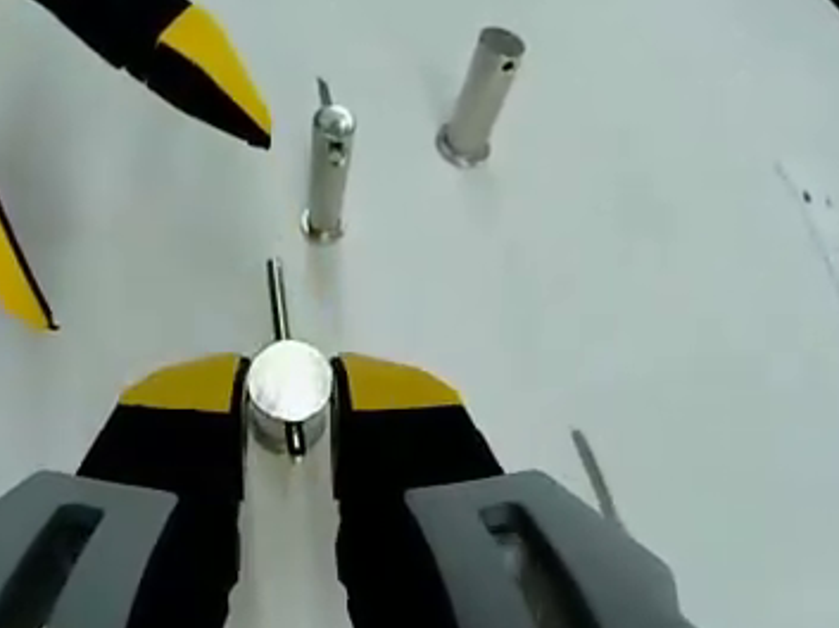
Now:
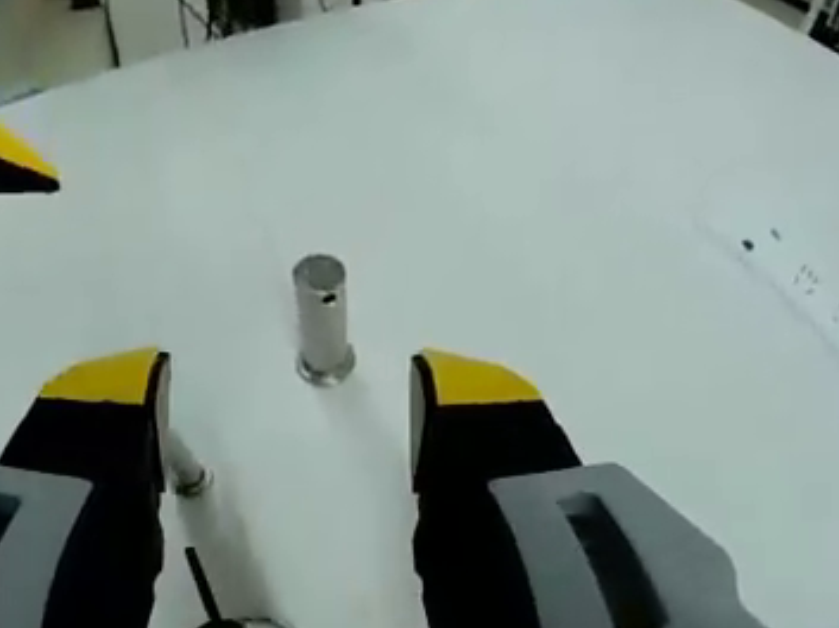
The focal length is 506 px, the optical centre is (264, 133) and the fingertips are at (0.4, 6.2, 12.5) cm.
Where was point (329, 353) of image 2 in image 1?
[471, 137]
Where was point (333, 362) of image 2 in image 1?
[469, 149]
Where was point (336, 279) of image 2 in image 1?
[515, 51]
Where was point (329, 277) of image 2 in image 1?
[509, 47]
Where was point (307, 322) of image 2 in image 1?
[467, 95]
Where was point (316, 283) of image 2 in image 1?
[497, 48]
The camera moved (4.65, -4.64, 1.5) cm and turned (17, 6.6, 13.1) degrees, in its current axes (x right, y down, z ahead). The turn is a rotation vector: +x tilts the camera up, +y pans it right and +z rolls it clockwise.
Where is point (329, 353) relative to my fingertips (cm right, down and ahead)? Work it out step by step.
Match in image 1: (471, 137)
Lens distortion: too large to triangulate
Depth by eye ~ 19.2 cm
Right of the camera ~ 2.7 cm
Down from the camera ~ 9.0 cm
Offset = (right, down, depth) - fingertips = (2.7, 9.0, 19.2) - (0.4, 6.2, 12.5) = (2.3, 2.8, 6.7) cm
Would closing now pinch that exact spot? no
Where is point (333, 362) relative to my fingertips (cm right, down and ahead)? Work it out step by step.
Match in image 1: (469, 149)
Lens distortion: too large to triangulate
Depth by eye ~ 19.7 cm
Right of the camera ~ 2.9 cm
Down from the camera ~ 9.7 cm
Offset = (right, down, depth) - fingertips = (2.9, 9.7, 19.7) - (0.4, 6.2, 12.5) = (2.5, 3.5, 7.2) cm
Would closing now pinch that exact spot? no
